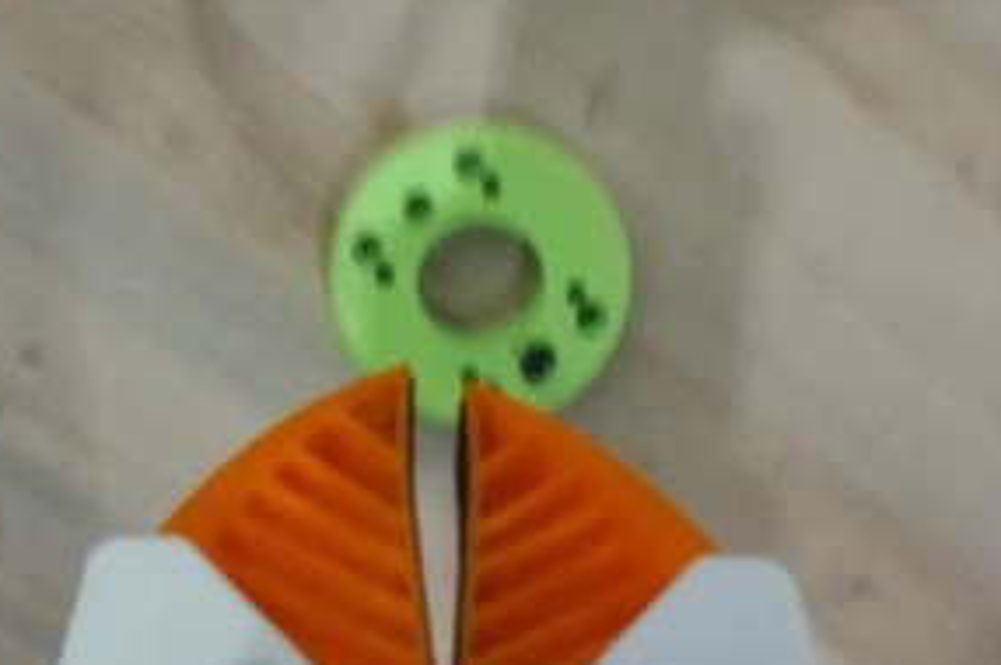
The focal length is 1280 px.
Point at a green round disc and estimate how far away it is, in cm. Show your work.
Position in the image: (470, 176)
Edges: (330, 273), (628, 273)
Size in pixels = 628 - 330 = 298 px
True size ≈ 8.6 cm
Distance = focal length * true size / size in pixels = 1280 * 8.6 / 298 = 36.9 cm
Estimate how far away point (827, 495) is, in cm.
41.2
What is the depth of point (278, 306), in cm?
39.5
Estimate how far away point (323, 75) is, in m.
0.374
